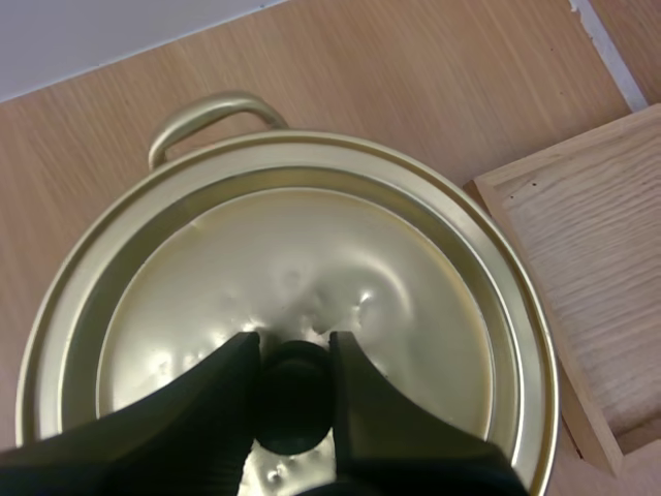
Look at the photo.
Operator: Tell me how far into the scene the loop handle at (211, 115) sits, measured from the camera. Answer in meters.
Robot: about 0.135 meters
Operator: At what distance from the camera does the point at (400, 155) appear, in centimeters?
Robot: about 13.9 centimeters
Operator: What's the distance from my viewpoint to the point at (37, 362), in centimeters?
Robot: about 12.5 centimeters
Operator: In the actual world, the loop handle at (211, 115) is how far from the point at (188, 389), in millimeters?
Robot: about 91 millimeters
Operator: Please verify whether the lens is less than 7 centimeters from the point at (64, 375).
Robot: no
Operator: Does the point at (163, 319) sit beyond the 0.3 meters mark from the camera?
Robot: no
